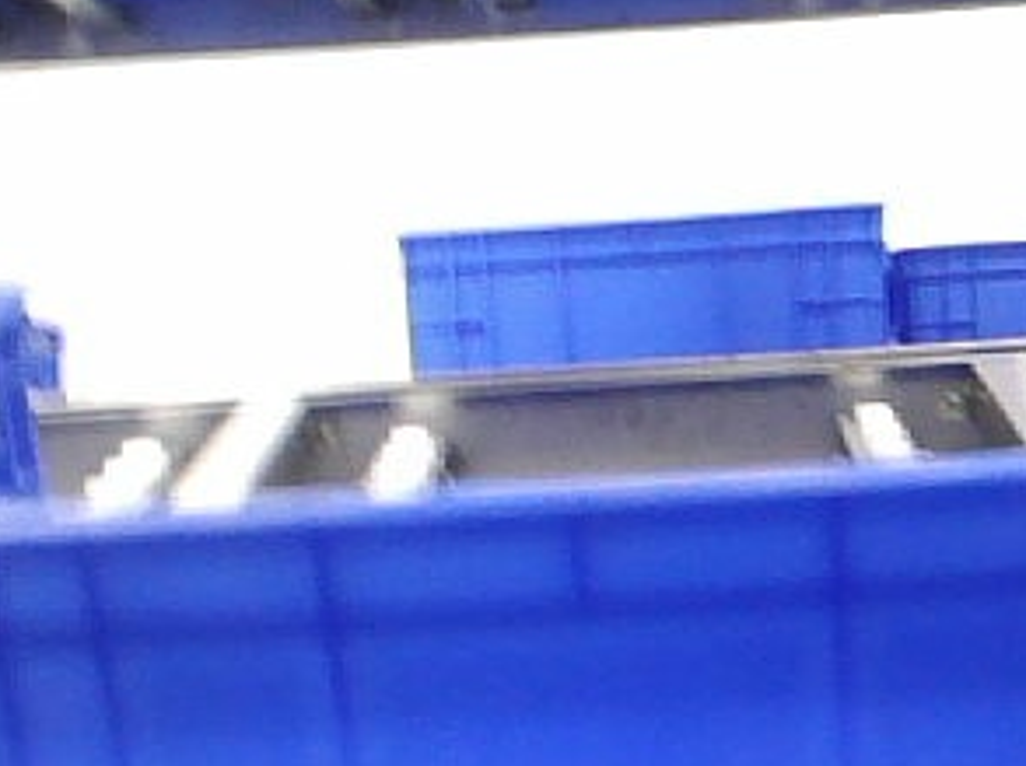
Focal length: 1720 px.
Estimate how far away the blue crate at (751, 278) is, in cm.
153.4
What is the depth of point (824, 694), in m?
0.476
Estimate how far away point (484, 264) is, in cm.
154.0
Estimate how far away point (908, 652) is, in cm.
47.2
